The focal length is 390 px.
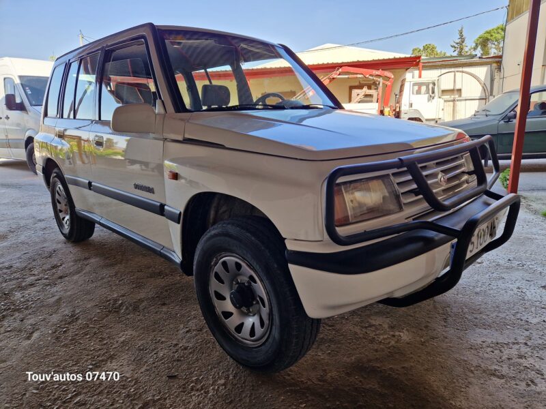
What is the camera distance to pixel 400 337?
228 centimetres

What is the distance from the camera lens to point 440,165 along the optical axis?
1.93m

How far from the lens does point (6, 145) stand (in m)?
9.35

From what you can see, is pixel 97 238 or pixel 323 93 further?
pixel 97 238

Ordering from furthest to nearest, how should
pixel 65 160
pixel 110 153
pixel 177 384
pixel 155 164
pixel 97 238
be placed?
pixel 97 238 → pixel 65 160 → pixel 110 153 → pixel 155 164 → pixel 177 384

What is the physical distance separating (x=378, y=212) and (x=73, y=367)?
176 cm

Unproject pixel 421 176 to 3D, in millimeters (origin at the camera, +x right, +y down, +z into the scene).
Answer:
(614, -114, 1625)

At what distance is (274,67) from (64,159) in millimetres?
2068

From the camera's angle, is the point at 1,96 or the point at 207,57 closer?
the point at 207,57

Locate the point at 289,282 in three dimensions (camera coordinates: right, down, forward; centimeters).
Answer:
(7, 33, 167)

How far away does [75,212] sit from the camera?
381 centimetres

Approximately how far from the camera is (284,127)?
1963 millimetres

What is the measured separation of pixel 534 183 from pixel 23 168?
38.5 ft

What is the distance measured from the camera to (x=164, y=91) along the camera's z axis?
2375mm

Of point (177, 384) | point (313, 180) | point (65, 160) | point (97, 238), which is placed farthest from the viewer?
point (97, 238)

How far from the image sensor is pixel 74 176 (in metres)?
3.46

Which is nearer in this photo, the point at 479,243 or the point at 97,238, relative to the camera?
the point at 479,243

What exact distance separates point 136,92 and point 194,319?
158 cm

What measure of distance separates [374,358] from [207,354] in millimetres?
909

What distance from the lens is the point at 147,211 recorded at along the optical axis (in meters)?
2.53

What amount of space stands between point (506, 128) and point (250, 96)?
680 centimetres

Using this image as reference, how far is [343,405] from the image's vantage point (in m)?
1.76

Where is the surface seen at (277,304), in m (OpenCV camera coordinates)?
(0.02, 0.43, 1.70)
